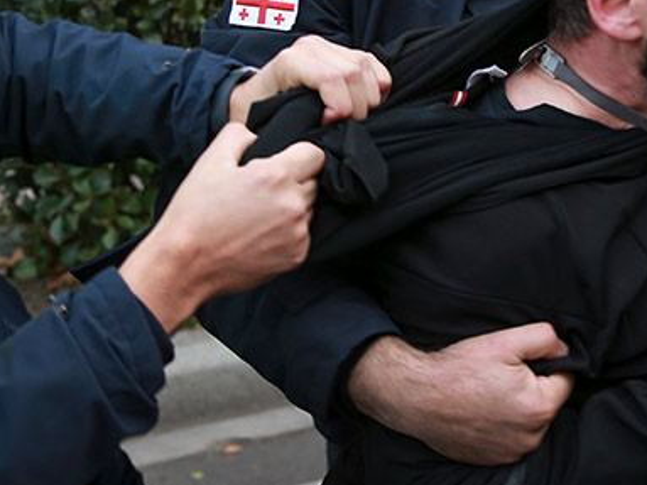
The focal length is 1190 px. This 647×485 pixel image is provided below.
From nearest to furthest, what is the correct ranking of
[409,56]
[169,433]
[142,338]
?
[142,338]
[409,56]
[169,433]

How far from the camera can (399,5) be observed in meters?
2.17

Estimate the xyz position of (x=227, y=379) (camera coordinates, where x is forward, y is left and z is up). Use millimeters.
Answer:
(4698, 344, -508)

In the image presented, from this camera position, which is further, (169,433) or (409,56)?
(169,433)

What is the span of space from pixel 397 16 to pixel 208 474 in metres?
2.39

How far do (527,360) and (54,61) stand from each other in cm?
85

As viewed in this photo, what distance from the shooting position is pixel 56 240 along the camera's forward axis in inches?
194

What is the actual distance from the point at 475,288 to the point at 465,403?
0.16m

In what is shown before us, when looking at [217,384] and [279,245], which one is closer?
[279,245]

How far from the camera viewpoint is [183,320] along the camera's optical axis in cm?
146

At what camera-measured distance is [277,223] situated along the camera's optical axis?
1.47 m

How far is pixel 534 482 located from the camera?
1.57 meters

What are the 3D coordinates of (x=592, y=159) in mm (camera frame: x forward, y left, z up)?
(1601, -366, 112)

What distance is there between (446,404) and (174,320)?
36cm

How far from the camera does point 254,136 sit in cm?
157

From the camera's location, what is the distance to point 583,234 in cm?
157

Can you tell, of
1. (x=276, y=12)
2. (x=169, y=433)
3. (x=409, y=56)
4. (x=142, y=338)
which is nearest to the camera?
(x=142, y=338)

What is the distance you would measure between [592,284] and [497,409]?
21cm

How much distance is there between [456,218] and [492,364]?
20cm

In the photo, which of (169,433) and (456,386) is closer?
(456,386)

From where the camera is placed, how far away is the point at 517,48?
1.85 meters

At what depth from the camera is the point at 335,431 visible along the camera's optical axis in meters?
1.88

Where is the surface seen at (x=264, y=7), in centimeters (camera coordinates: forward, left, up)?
(212, 10, 41)
